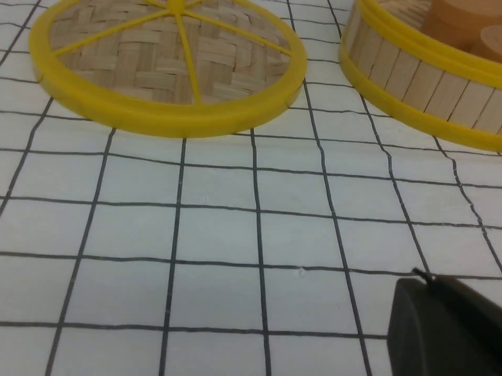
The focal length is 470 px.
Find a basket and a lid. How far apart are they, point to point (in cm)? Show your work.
Basket: at (448, 99), depth ≈ 36.0 cm
Lid: at (166, 68), depth ≈ 35.5 cm
Gap in the image plane ≈ 21.5 cm
Depth gap = 36.0 - 35.5 = 0.5 cm
Total distance = sqrt(gap in the image plane^2 + depth gap^2) = sqrt(21.5^2 + 0.5^2) = 21.5 cm
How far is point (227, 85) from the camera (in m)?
0.360
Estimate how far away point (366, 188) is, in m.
0.328
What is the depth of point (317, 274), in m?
0.270
